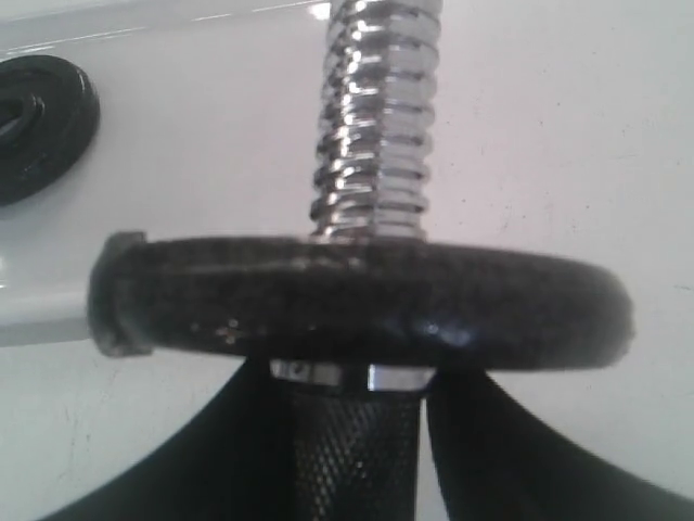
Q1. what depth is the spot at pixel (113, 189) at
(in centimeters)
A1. It's about 24.3 cm away.

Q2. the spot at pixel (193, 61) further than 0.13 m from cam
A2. yes

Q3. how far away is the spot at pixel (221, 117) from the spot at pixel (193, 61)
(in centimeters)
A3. roughly 4.6 cm

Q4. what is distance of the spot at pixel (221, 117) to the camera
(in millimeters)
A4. 258 mm from the camera.

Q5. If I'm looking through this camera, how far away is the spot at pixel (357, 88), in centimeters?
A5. I'd say 9.3 cm.

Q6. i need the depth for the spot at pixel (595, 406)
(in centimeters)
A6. That's 17.5 cm.

